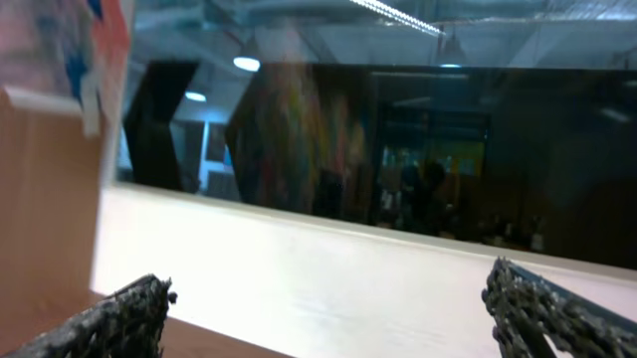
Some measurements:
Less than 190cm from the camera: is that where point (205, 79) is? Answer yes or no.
yes

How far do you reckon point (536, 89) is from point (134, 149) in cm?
120.5cm

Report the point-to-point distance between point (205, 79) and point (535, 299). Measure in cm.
110.2cm

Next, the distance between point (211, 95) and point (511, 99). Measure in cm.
86.2cm

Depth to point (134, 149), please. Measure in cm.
108.1cm

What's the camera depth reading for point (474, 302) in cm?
74.4cm

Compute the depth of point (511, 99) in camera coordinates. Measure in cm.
82.4cm

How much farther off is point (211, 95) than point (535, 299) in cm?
95.8cm

